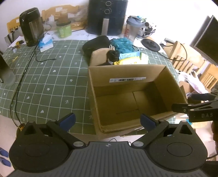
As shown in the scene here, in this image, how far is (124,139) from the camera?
0.311m

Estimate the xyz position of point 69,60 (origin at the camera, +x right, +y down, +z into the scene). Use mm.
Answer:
(-183, -143, 444)

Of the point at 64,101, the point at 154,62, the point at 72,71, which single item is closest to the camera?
the point at 64,101

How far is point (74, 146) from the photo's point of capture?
0.055 metres

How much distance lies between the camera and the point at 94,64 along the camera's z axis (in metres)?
0.425

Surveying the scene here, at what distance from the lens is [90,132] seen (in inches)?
12.03

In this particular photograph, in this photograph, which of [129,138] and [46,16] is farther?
[46,16]

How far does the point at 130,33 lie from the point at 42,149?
60.3 centimetres

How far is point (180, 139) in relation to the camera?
5.2 cm

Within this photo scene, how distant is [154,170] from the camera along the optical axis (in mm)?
34

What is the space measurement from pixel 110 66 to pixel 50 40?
17.94 inches

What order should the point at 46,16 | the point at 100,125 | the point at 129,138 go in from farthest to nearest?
the point at 46,16
the point at 129,138
the point at 100,125

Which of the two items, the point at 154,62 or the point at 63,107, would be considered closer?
the point at 63,107

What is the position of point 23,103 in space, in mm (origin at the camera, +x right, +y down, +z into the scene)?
(-348, 55, 305)

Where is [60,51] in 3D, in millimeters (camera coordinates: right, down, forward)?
(-255, -212, 473)

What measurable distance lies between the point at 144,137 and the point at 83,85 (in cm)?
35.1

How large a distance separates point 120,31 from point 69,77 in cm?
46.8

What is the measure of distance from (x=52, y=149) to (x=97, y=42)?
417 mm

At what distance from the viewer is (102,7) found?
16.27 inches

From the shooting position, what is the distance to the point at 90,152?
1.99 inches

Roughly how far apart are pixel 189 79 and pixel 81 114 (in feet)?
2.442

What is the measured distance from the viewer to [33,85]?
0.353 meters

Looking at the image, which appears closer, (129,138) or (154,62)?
(129,138)
